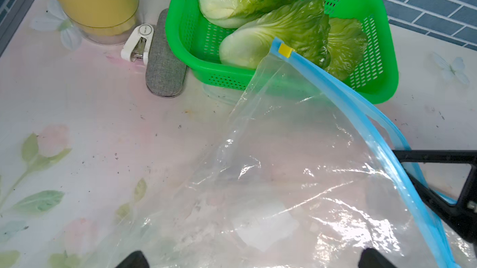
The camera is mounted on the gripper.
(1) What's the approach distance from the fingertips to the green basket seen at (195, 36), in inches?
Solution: 15.1 in
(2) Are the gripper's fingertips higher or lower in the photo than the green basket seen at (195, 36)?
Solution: lower
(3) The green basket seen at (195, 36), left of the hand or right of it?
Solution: left
